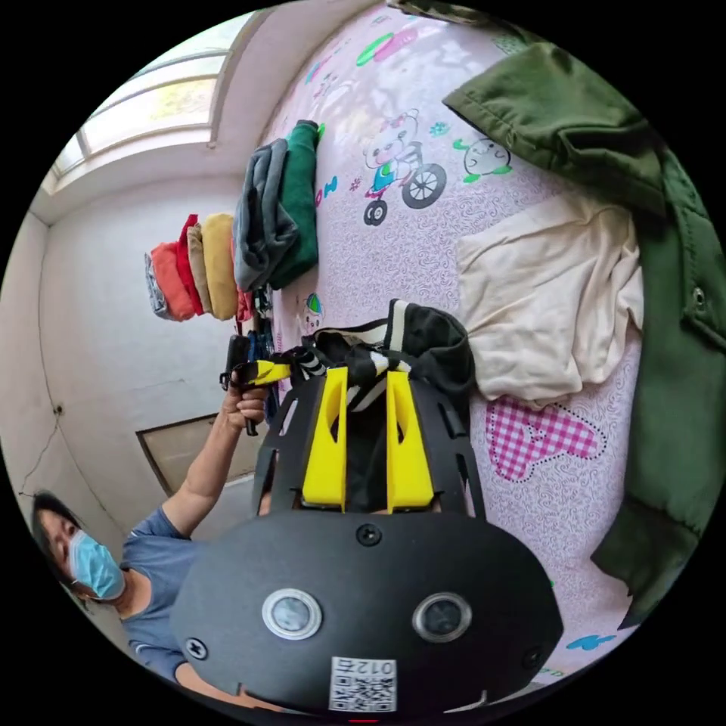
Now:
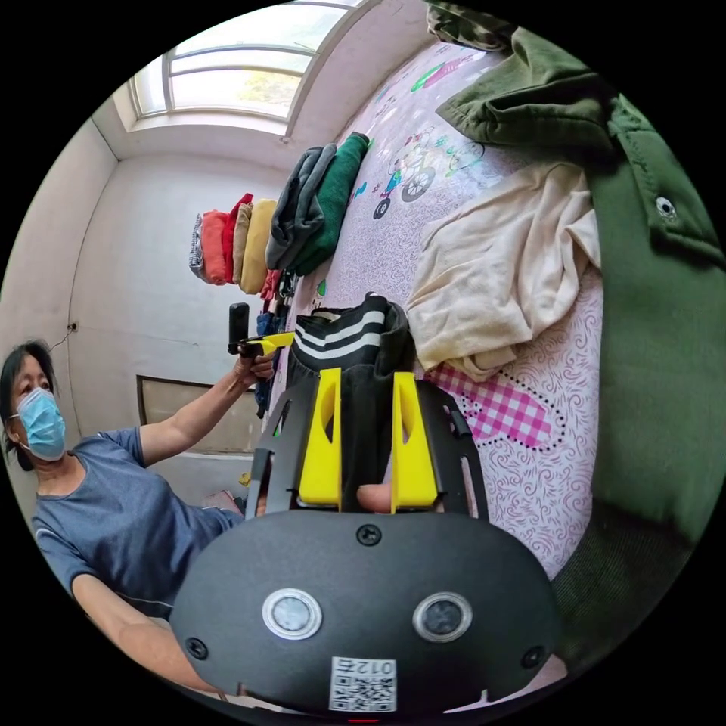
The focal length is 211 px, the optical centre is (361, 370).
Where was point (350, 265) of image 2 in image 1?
[350, 280]
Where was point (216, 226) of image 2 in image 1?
[168, 260]
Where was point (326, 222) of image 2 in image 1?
[301, 232]
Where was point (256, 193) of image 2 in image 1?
[198, 210]
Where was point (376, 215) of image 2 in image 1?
[369, 221]
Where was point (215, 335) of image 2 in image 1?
[197, 365]
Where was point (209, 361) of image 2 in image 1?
[201, 392]
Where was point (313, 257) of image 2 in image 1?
[292, 271]
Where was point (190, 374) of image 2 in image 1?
[185, 411]
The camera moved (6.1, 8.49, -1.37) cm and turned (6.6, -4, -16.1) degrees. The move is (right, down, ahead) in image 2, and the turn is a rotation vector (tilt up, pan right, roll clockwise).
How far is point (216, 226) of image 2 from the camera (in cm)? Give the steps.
Same point in image 1: (168, 260)
Lens distortion: too large to triangulate
Depth: about 67.8 cm
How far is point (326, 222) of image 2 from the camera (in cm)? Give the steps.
Same point in image 1: (301, 232)
Lens distortion: too large to triangulate
Depth: about 41.4 cm
